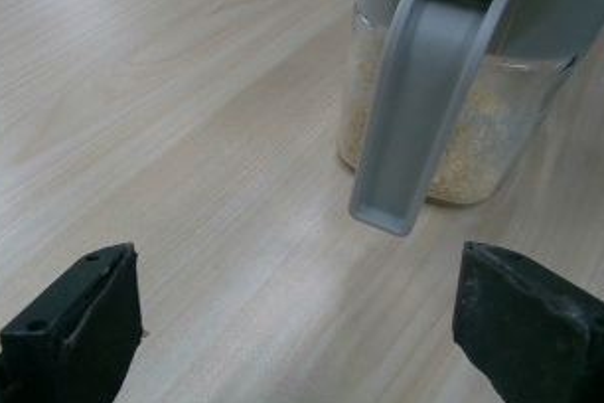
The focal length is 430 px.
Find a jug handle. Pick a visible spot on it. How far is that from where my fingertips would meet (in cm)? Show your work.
Where the fingertips would meet: at (301, 263), depth ≈ 11.4 cm
Jug handle: at (441, 32), depth ≈ 10.3 cm
Ahead = object depth − fingertip depth = 10.3 − 11.4 = -1.1 cm
Right of the fingertips ≈ 3.3 cm
Down from the fingertips ≈ -5.7 cm
Distance = √(ahead² + right² + down²) = √((-1.1)² + 3.3² + (-5.7)²) = 6.7 cm
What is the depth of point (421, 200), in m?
0.13
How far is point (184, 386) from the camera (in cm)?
13.9
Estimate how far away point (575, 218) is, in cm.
17.3
